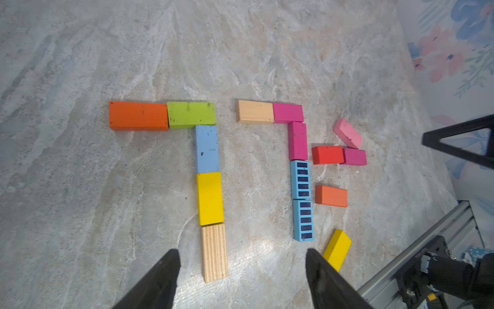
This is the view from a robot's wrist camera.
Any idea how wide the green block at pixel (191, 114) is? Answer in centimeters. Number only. 3.2
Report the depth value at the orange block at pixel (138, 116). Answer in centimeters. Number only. 20.5
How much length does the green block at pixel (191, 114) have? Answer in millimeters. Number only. 60
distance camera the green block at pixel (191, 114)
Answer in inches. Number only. 9.0
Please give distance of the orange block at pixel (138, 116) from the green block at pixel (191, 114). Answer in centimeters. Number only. 6.1
